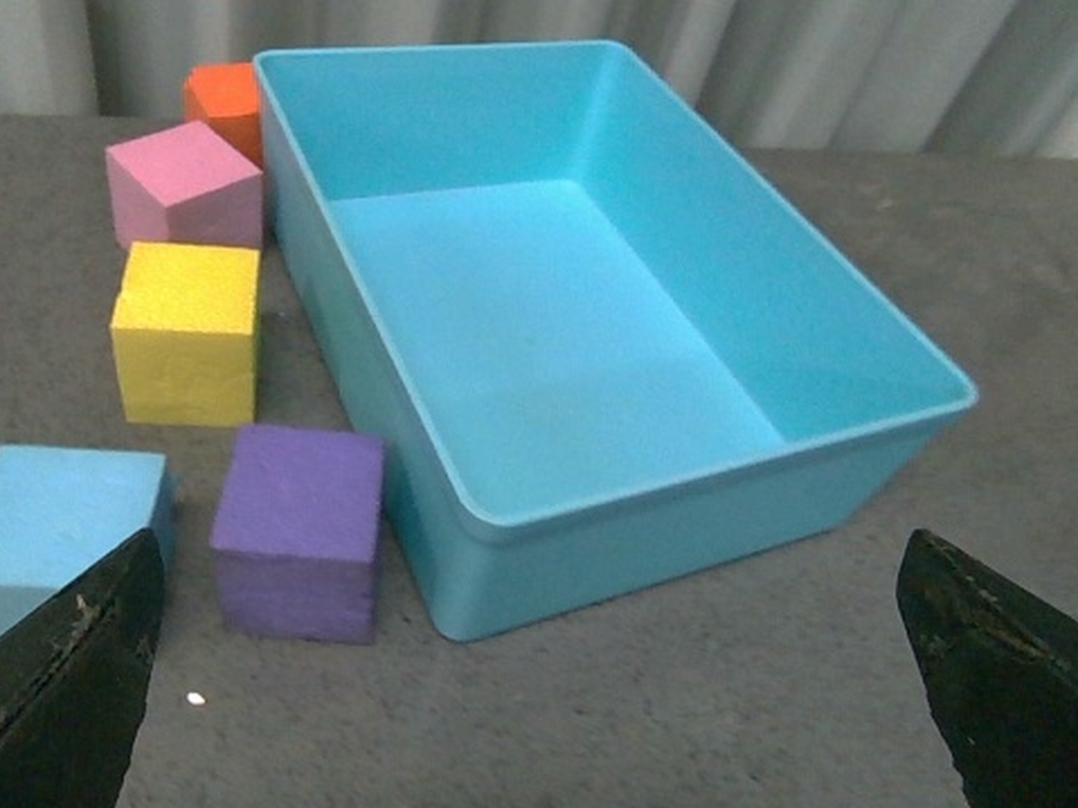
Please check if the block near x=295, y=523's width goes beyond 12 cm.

no

